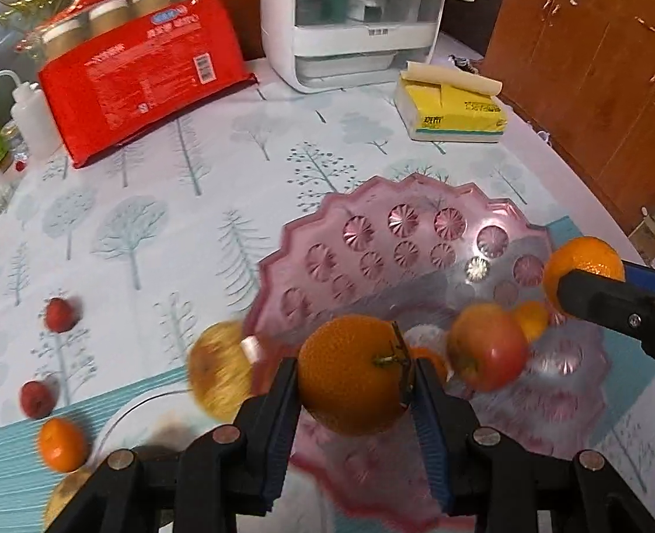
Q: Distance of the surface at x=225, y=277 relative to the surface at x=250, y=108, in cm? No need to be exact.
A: It comes to 28 cm.
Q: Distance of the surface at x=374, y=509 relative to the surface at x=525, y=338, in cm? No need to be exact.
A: It comes to 16 cm.
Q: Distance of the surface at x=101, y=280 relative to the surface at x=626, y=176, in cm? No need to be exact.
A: It comes to 196 cm.
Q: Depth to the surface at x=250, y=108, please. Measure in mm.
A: Close to 467 mm.
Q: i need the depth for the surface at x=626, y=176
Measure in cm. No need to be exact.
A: The camera is 125 cm from the surface at x=626, y=176.
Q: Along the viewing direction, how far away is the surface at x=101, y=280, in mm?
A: Roughly 312 mm.
